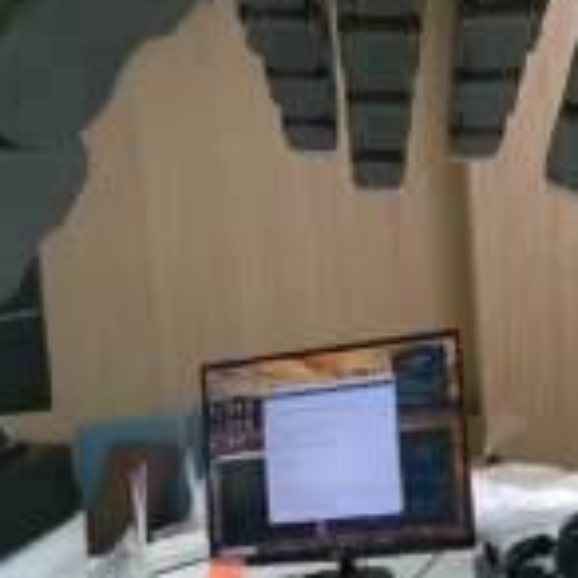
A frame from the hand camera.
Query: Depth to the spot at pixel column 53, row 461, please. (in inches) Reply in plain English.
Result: From the viewpoint of this photo, the spot at pixel column 53, row 461 is 50.2 in away.
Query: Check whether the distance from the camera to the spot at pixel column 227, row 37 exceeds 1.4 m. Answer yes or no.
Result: Yes.
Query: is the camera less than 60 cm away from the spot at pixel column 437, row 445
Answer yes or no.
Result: No.
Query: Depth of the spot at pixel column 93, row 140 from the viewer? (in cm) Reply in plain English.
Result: From the viewpoint of this photo, the spot at pixel column 93, row 140 is 282.5 cm away.
